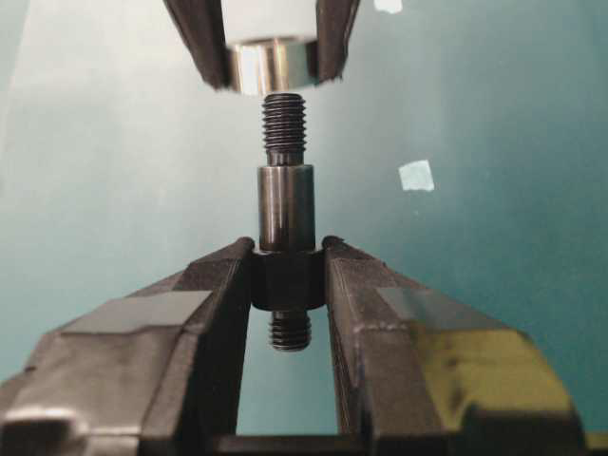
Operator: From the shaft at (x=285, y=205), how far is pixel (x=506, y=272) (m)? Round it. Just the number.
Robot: 0.09
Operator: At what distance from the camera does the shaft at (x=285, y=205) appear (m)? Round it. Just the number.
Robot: 0.16
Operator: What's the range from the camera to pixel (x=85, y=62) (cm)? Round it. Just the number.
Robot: 29
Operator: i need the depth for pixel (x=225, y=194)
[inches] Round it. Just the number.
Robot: 10
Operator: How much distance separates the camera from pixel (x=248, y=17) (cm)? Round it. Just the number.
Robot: 28
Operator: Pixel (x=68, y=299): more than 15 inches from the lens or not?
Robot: no
